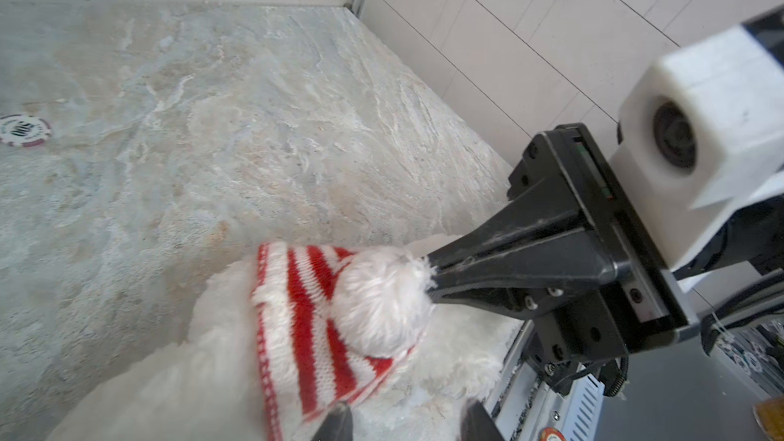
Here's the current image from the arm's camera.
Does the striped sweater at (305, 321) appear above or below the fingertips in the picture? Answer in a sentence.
In the picture, the striped sweater at (305, 321) is above the fingertips.
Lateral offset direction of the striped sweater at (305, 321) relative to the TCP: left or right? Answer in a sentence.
Relative to the end effector, the striped sweater at (305, 321) falls on the left.
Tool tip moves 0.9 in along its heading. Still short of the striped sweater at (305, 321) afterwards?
yes
